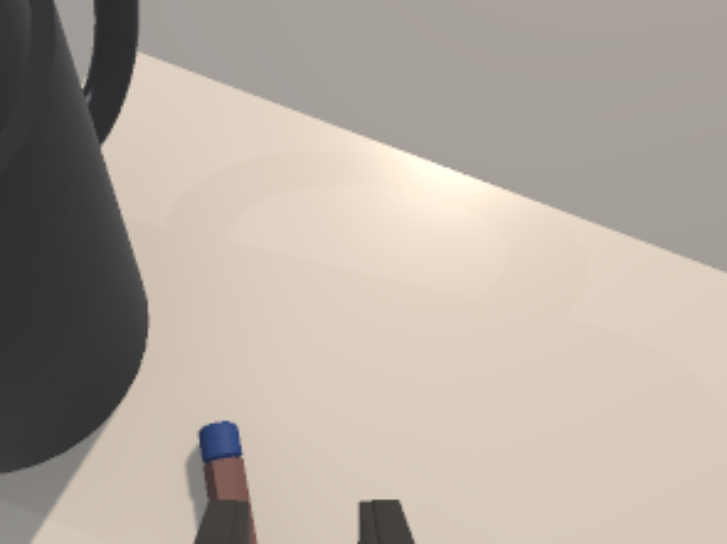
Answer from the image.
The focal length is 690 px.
In this photo, does the spot at pixel (x=311, y=203) lie less than 13 centimetres from the point the shot was taken from? Write 1 for yes and 0 for no.
=> 0
Next: the spot at pixel (x=178, y=212) or the spot at pixel (x=422, y=45), which is closer to the camera?
=> The spot at pixel (x=178, y=212).
What depth does the camera see the spot at pixel (x=188, y=402) at? No need to be exact. Write numbers in words.
=> Seventeen centimetres.
Compared with the spot at pixel (x=284, y=139), is the spot at pixel (x=311, y=523) farther from the camera? Write 1 for yes and 0 for no.
=> 0
Find the distance between the spot at pixel (x=674, y=350) and the camera. No need to be exact. Write numbers in words.
=> Twenty centimetres.
